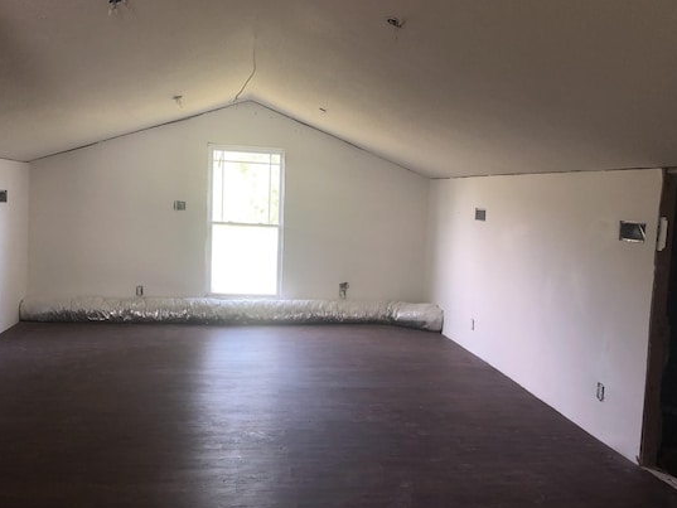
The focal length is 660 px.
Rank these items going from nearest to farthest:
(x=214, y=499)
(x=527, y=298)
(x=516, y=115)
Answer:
(x=214, y=499), (x=516, y=115), (x=527, y=298)

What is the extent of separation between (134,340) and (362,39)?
164 inches

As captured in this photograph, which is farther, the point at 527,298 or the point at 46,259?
the point at 46,259

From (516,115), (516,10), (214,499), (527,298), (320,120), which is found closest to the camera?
(516,10)

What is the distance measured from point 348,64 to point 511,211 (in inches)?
87.6

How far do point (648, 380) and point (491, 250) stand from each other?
8.15ft

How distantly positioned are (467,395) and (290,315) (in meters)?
2.95

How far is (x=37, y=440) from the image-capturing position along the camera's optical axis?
3.80 metres

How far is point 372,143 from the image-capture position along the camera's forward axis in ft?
23.0

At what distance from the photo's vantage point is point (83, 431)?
13.0ft

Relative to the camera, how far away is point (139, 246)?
24.9 ft

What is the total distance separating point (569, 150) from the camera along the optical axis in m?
4.11

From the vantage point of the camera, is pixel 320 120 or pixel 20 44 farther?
pixel 320 120

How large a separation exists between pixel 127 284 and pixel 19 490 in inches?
180

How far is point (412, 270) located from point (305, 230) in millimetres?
1407

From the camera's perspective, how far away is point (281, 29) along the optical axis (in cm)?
394

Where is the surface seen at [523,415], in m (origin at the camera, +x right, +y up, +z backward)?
(1.31, -1.14, -4.60)

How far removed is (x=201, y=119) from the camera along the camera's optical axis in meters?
7.62

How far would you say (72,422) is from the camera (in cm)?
412

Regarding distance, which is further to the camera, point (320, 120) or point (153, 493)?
point (320, 120)

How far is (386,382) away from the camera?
5302 millimetres

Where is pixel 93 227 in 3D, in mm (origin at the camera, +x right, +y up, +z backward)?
(-2785, 300, -7478)

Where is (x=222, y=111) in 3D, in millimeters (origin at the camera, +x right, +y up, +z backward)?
(-1345, 1650, -7649)
